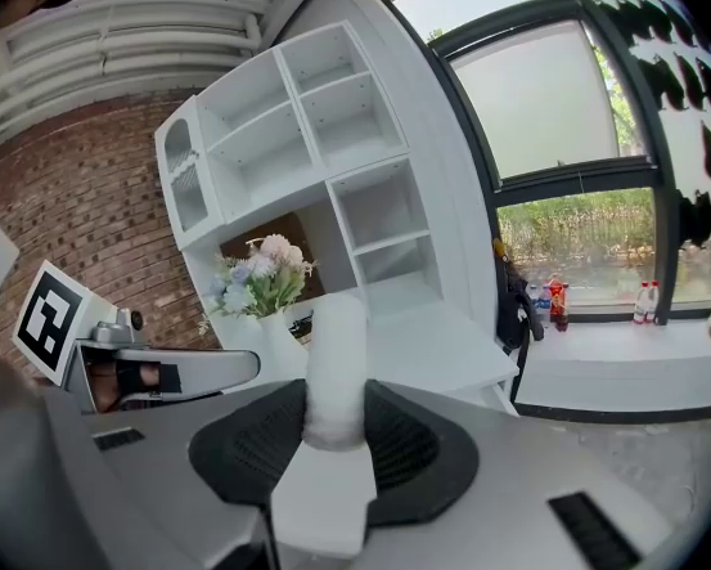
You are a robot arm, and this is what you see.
What's the range from the camera to the spot at pixel (368, 108), in centimeters? Answer in a sentence.
=> The range from the camera to the spot at pixel (368, 108) is 66.9 centimetres.
Taking depth into account, what's the distance between the spot at pixel (174, 323) and the spot @ (336, 355), in centimeters? Answer in a sentence.
=> Measured point to point, the spot at pixel (174, 323) and the spot @ (336, 355) are 120.7 centimetres apart.
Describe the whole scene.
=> A wide, tilted view shows a room with a white desk and shelving unit, with a bouquet of pale flowers standing on the desk. On the right, several bottles sit on a ledge by a dark-framed window with greenery outside. In the foreground, a gripper with dark pads is around a white object.
Estimate how far from the lens the spot at pixel (298, 158) is. I need it in centimeters. Answer in a sentence.
=> The distance from the camera to the spot at pixel (298, 158) is 76.5 centimetres.
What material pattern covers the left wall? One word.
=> Brick
How much distance separates the camera from the spot @ (336, 355), in centimeters? Answer in a sentence.
=> The spot @ (336, 355) sits 10.8 centimetres from the camera.
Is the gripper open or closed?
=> The gripper looks closed around a white object held between its dark pads.
